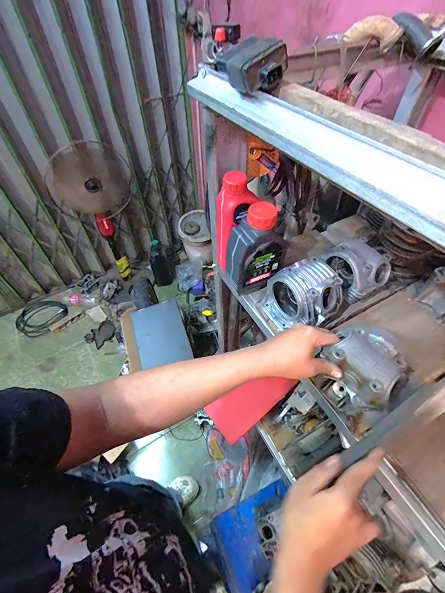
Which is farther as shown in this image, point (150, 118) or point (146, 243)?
point (146, 243)

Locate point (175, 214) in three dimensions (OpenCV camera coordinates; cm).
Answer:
(-36.3, -63.3, 213.1)

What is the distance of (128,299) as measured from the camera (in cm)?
188.5

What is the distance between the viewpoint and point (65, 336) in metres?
1.798

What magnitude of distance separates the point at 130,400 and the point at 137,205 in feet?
5.460

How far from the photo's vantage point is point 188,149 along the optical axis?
173.4cm

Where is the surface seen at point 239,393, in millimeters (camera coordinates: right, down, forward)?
(65, 364, 1032)

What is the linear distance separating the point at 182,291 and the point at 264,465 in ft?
3.949

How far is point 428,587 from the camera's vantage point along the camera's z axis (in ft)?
2.356

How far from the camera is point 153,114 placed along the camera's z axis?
1595 millimetres

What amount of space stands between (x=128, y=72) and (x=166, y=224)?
40.37 inches

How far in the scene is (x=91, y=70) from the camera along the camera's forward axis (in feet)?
3.360

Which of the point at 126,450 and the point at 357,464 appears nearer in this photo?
the point at 357,464

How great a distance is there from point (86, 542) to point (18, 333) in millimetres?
2013

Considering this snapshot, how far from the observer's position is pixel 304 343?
41.0 centimetres

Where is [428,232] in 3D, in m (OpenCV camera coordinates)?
(0.151, -0.047, 0.201)

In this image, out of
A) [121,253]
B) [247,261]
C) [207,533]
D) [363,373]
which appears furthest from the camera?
[121,253]

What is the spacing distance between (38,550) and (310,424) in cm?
86.6

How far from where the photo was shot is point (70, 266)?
204.2 cm

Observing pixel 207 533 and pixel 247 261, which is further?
pixel 207 533

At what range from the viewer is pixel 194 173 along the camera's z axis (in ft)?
6.123

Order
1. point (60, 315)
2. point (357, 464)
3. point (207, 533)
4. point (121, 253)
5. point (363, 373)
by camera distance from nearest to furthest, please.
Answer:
point (357, 464), point (363, 373), point (207, 533), point (60, 315), point (121, 253)

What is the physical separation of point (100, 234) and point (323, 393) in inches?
68.97
